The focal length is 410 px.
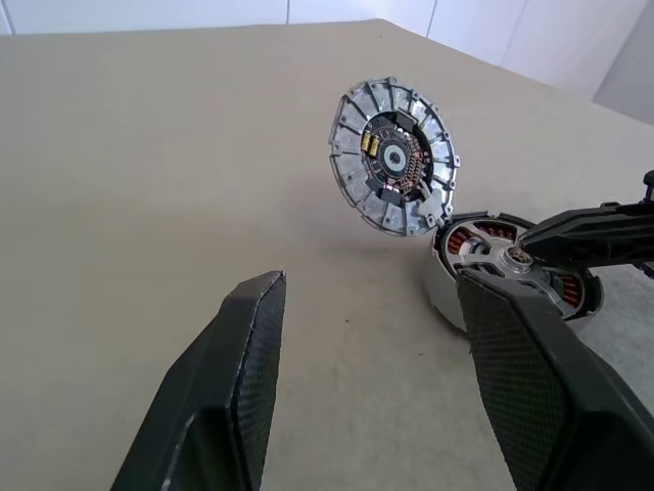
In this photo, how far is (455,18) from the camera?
2.685 ft

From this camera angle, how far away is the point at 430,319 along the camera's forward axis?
22.5 cm

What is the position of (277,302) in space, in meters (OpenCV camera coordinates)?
(-0.012, 0.013, 0.096)

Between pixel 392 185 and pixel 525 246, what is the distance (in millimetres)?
80

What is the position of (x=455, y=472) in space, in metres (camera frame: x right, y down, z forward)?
(0.052, 0.092, 0.164)

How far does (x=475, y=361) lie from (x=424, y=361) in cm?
11.1

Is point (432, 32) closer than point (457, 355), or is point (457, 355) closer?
point (457, 355)

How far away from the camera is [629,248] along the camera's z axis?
0.202 metres

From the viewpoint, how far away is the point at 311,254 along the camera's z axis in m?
0.250

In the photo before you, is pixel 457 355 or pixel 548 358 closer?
pixel 548 358

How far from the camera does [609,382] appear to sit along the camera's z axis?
0.199 feet

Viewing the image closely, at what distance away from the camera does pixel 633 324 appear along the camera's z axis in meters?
0.244

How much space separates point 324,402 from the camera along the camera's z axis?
180 mm

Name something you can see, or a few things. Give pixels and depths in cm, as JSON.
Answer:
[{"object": "lid", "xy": [394, 158], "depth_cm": 22.2}]

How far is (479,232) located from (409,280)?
1.97 inches

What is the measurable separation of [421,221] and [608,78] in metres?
1.227

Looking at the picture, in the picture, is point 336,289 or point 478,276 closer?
point 478,276

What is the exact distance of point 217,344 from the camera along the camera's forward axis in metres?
0.069
